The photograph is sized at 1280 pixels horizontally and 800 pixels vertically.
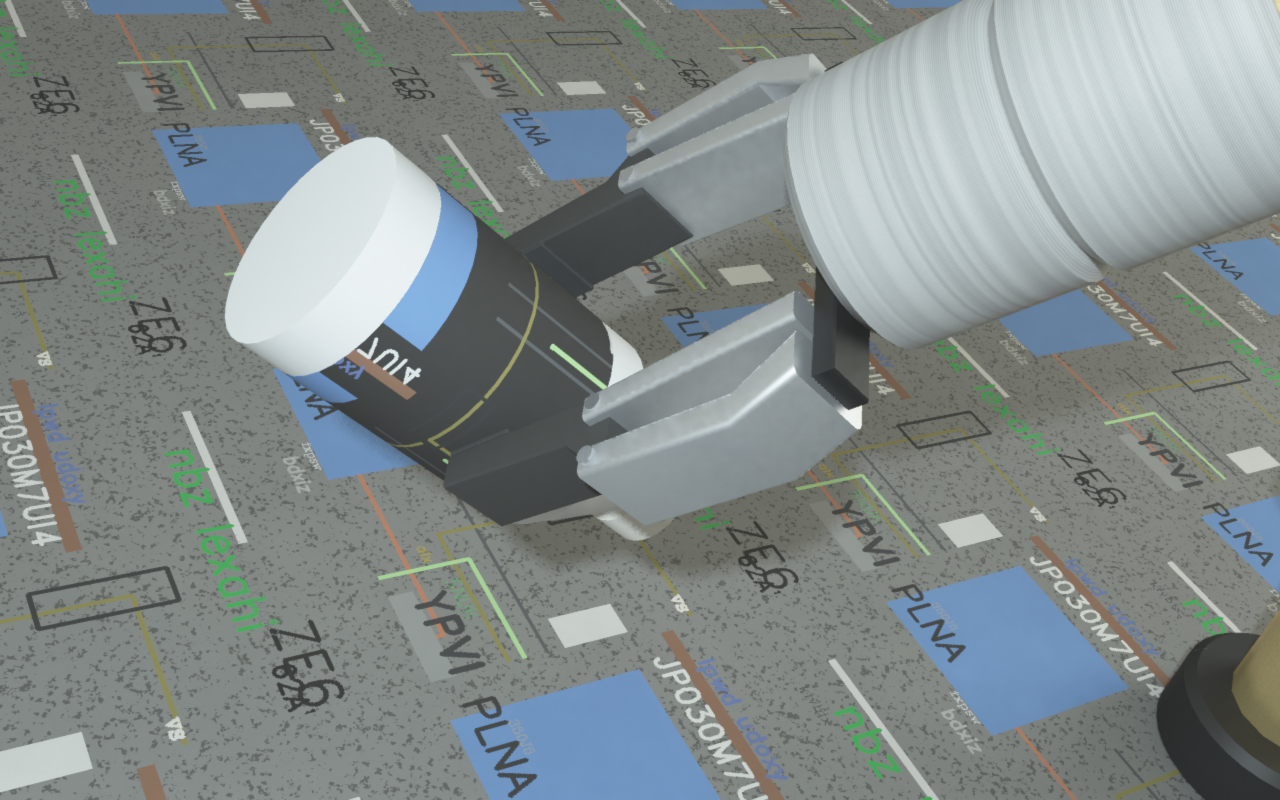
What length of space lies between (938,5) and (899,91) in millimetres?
1052

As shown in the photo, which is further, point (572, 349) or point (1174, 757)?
point (1174, 757)

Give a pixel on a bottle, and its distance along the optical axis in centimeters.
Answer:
[418, 316], 35.2 centimeters

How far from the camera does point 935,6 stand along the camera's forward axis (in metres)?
1.288

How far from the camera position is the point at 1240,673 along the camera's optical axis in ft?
2.094

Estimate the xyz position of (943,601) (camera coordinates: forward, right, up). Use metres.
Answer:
(0.693, 0.143, -0.095)

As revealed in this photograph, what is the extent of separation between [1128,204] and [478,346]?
0.518 ft

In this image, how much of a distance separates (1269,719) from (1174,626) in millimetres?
103

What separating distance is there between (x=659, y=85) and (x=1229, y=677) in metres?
0.578

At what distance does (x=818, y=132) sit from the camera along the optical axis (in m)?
0.310

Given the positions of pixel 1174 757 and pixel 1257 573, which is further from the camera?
pixel 1257 573

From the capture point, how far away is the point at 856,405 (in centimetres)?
31.7

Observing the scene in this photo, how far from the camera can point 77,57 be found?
88.6cm

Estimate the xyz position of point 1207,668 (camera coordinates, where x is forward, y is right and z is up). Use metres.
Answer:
(0.647, 0.249, -0.118)

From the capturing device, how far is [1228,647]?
661 mm

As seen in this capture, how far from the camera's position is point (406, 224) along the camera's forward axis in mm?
349

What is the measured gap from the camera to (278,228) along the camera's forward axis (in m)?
0.381

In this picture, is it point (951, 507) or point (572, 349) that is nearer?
point (572, 349)
